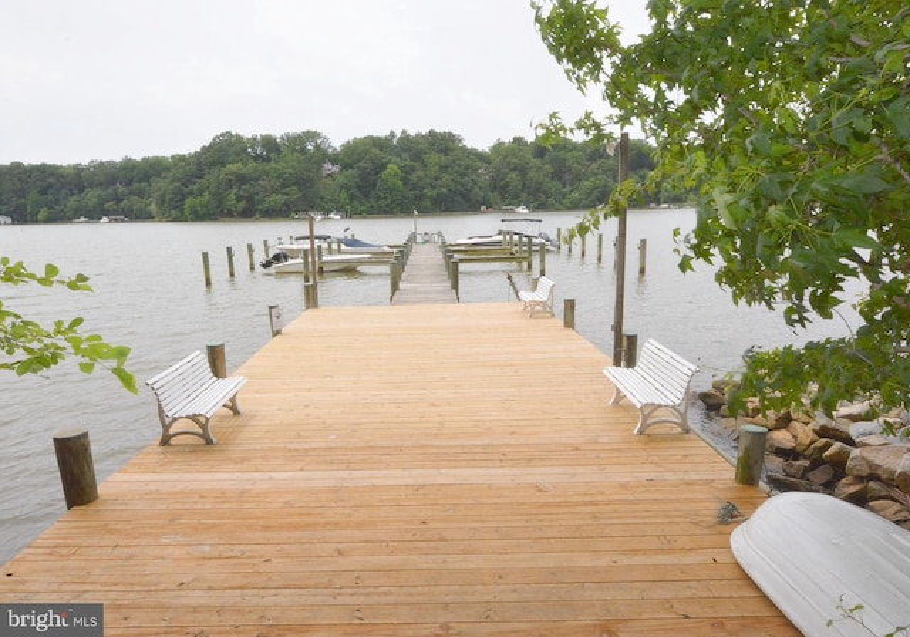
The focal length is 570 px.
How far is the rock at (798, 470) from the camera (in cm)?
728.5
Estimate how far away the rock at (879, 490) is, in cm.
630.9
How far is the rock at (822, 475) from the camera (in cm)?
710.5
